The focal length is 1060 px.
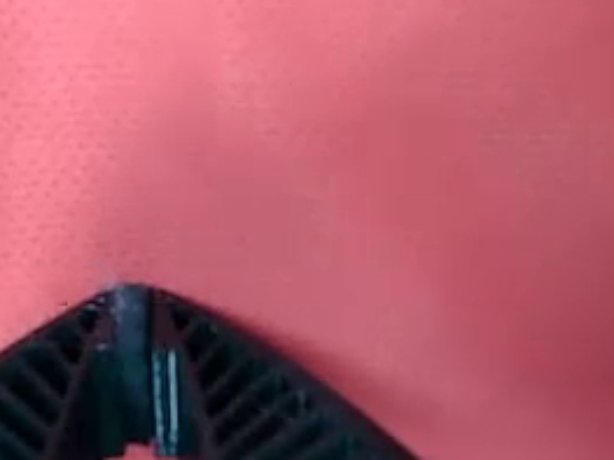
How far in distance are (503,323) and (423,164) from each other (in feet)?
0.069

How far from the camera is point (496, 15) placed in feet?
0.372

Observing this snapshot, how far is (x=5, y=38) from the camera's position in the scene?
11.0 cm

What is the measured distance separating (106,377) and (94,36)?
1.44 inches

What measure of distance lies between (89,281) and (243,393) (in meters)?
0.025

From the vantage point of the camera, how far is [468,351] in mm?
127

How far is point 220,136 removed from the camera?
11.6 cm

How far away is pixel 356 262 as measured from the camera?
12.2 cm

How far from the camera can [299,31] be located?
4.42 inches

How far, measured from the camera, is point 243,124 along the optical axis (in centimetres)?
11.5

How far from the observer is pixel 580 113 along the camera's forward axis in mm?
118

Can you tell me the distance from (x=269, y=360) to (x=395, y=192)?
0.024 m

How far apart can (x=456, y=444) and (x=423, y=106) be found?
0.041 m

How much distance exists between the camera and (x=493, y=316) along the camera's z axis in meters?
0.126

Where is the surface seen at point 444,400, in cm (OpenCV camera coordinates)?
(1.6, 2.0, 12.8)

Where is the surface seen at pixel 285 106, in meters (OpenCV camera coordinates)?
(-0.002, -0.013, 0.115)

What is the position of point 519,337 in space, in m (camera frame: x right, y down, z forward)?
(0.024, 0.012, 0.127)
